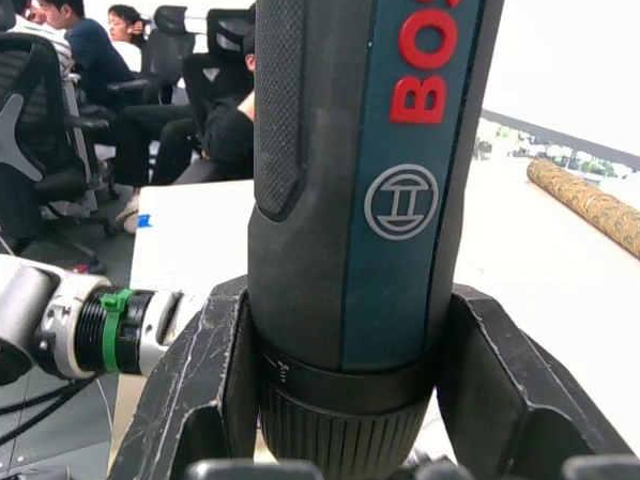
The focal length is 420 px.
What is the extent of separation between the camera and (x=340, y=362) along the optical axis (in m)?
0.070

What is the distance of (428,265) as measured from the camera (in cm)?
6.7

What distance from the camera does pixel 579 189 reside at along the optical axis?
0.629 metres

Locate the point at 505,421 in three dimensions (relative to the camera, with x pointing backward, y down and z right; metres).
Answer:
(-0.061, 0.026, 0.027)

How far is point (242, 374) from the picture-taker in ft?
0.218

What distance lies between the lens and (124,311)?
0.241m

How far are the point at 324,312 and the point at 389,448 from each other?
3.5 cm

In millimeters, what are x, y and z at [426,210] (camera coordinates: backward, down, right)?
(-63, -4, 16)

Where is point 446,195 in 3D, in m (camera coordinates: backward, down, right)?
(-0.064, -0.007, 0.019)

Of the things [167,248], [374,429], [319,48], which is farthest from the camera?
[167,248]

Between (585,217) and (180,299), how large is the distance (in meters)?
0.589

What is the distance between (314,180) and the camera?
60mm

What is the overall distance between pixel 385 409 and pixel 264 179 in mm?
46

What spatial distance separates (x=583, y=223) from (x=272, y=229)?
665mm

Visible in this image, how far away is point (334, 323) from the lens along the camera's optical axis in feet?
0.220

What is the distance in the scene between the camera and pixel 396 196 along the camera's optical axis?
0.061m

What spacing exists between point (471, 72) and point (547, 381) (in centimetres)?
4.6

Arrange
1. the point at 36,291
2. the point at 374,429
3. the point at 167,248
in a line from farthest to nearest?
1. the point at 167,248
2. the point at 36,291
3. the point at 374,429

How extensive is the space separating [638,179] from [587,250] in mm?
434

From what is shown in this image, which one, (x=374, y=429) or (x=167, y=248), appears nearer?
(x=374, y=429)

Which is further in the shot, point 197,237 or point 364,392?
point 197,237

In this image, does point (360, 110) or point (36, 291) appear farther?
point (36, 291)

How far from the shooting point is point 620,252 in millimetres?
533
